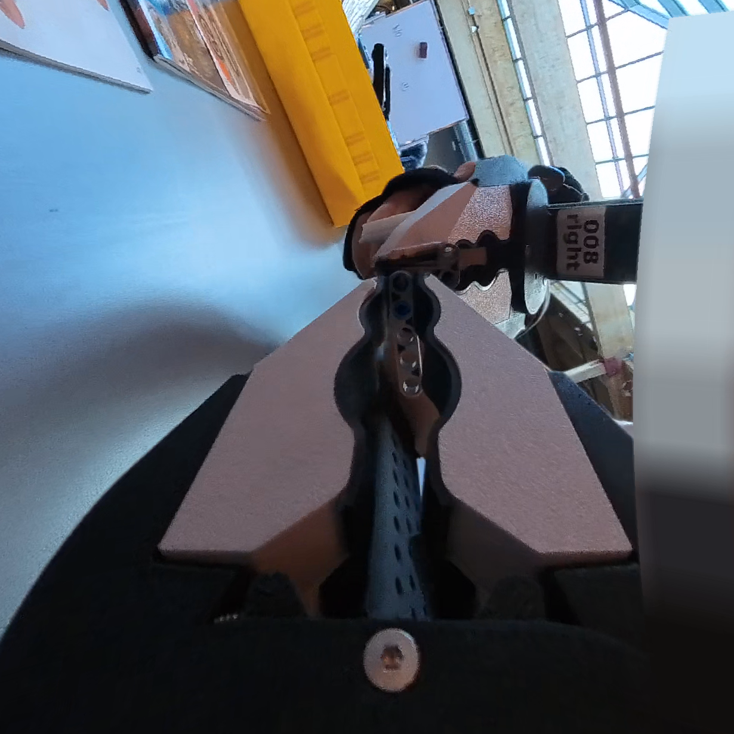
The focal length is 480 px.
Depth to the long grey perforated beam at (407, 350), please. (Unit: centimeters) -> 14.3cm.
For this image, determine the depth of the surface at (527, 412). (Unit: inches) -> 3.3in.
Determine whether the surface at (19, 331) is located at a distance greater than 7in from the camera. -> No.
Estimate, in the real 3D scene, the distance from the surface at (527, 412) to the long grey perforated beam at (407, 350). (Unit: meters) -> 0.062m.
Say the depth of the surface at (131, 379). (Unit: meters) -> 0.152m.
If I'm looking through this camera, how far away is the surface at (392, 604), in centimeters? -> 24.0cm.
